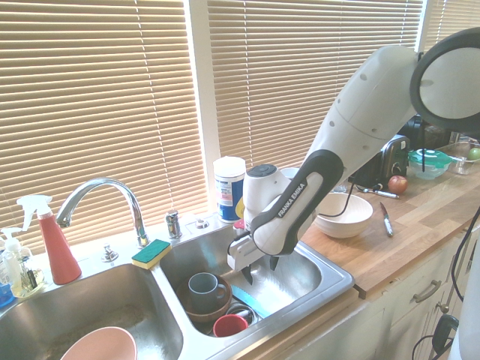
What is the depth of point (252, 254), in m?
0.764
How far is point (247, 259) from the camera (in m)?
0.760
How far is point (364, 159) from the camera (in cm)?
49.5
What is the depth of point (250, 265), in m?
0.789
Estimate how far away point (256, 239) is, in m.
0.606
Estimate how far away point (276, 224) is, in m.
0.568
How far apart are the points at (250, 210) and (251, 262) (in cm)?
16.2
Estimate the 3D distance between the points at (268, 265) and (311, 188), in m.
0.443
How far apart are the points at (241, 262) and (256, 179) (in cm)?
23.0
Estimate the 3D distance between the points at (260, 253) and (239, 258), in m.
0.072
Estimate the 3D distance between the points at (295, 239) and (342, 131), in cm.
22.7
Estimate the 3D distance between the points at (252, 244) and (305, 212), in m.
0.253
